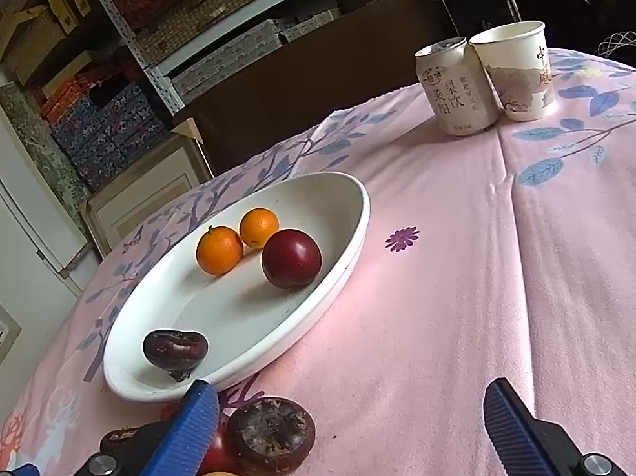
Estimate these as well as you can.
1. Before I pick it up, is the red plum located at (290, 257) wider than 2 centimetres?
yes
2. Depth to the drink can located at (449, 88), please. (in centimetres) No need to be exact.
approx. 33 centimetres
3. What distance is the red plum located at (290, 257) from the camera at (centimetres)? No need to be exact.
approx. 26 centimetres
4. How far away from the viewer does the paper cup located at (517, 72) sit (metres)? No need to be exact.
approx. 0.29 metres
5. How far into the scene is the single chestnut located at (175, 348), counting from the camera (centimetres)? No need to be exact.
approx. 25 centimetres
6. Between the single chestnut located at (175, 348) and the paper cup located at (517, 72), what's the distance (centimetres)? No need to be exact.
approx. 35 centimetres
